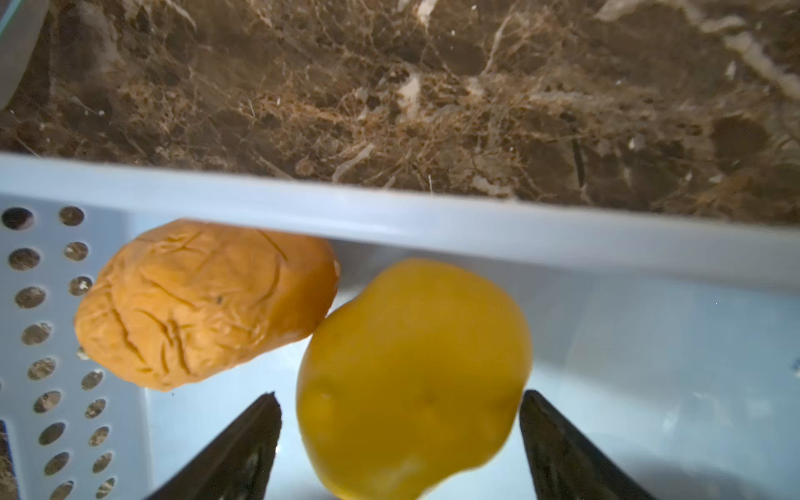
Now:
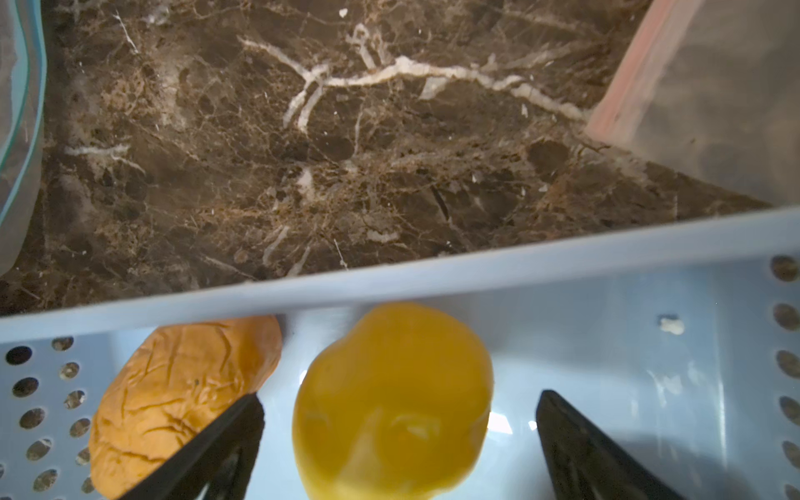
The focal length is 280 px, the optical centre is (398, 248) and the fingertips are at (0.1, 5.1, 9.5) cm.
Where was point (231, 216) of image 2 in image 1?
[302, 113]
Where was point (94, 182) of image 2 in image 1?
[124, 22]
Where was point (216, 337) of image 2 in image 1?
[270, 265]
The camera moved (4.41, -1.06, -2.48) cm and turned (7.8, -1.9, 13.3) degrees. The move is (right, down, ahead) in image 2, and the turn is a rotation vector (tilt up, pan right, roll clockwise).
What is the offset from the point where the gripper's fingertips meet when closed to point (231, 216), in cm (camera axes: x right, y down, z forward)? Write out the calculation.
In image 1: (302, 113)
Lens distortion: small
Without the rotation = (302, 113) rotated by (-7.8, 1.9, -13.3) degrees = (294, 181)
Disparity in x = 294 - 231 = 63 px
Pixels from centre = 294 - 398 = -104 px
Depth = (focal length * move right - pixels from centre * move ahead) / disparity = (280 * 4.41 - (-104) * (-2.48)) / 63 = (1234.8 - 257.92) / 63 = 976.88 / 63 = 15.5 cm
Right of the camera = (x - centre x) * depth / focal length = (231 - 398) * 15.5 / 280 = -9.2 cm
Down from the camera = (y - centre y) * depth / focal length = (216 - 248) * 15.5 / 280 = -1.8 cm
From the fingertips = (right, down, depth) - fingertips = (-9.2, -1.8, 15.5) - (0.1, 5.1, 9.5) = (-9.3, -6.9, 6.0) cm
Between the fingers? no
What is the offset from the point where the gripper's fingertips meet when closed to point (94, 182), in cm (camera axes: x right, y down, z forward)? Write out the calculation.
In image 1: (124, 22)
Lens distortion: small, but non-square pixels can throw off triangulation
Depth ~ 16.7 cm
Right of the camera ~ -18.2 cm
Down from the camera ~ -3.7 cm
From the fingertips = (right, down, depth) - fingertips = (-18.2, -3.7, 16.7) - (0.1, 5.1, 9.5) = (-18.3, -8.8, 7.2) cm
Between the fingers? no
